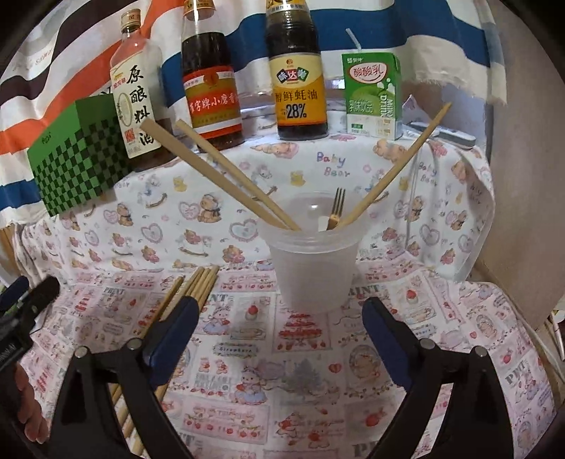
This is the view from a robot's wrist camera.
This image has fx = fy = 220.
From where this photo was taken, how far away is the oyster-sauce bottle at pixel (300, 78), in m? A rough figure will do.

Around 0.17 meters

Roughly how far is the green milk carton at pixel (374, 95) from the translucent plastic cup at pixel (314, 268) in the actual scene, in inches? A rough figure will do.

Around 8 inches

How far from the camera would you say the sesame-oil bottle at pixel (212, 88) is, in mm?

Around 185 millimeters

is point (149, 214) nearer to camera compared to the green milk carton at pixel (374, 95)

No

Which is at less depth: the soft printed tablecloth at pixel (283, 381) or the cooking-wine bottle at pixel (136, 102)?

The soft printed tablecloth

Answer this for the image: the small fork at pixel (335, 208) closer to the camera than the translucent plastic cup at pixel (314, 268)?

No

